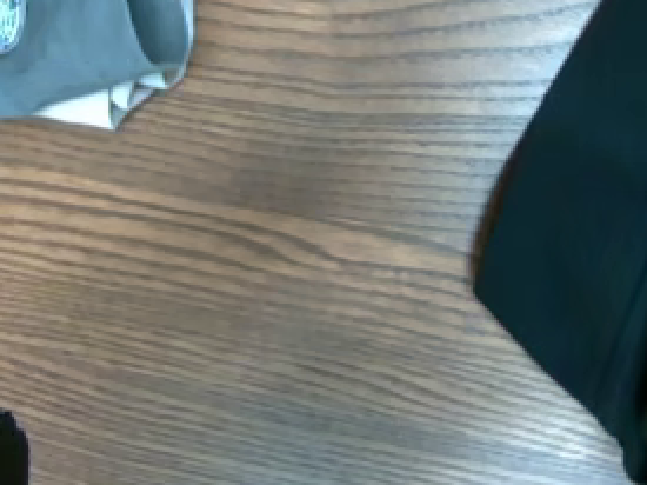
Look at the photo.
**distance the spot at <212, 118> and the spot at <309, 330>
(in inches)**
3.5 inches

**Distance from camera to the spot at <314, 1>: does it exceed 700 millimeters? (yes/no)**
No

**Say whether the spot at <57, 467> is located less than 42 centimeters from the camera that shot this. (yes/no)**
Yes

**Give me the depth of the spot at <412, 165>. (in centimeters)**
28.3 centimeters

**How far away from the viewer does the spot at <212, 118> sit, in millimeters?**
294 millimeters

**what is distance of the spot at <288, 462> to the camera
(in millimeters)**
304 millimeters

